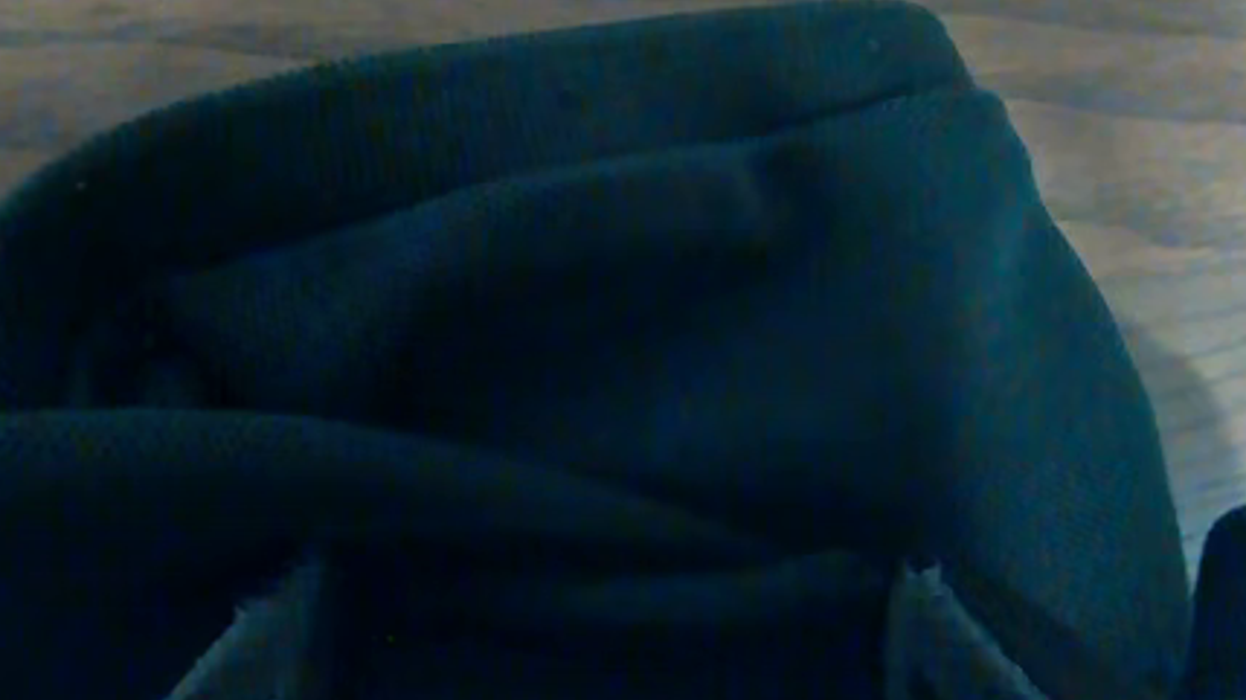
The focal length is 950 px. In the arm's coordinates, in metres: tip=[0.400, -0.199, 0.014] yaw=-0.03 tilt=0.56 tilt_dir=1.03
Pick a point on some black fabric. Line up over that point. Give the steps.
Black fabric: pixel (591, 323)
Spot straight below the gripper: (565, 563)
Gap right in the picture ≈ 0.006 m
Gap up in the picture ≈ 0.025 m
Picture right, in the arm's axes = (cos(yaw), sin(yaw)) = (cos(-0.03), sin(-0.03)) = (1.000, -0.030)
Picture up, in the arm's axes = (-sin(yaw), cos(yaw)) = (0.030, 1.000)
Move = gap right × picture right + gap up × picture up = 0.006 × (1.000, -0.030) + 0.025 × (0.030, 1.000) = (0.007, 0.025) m
New position = tip + move = (0.400, -0.199) + (0.007, 0.025) = (0.407, -0.174) m
Distance to move = √(0.007² + 0.025²) = 0.026 m
Already lined up (within 0.02 m)? 0.026 ≥ 0.02, so no
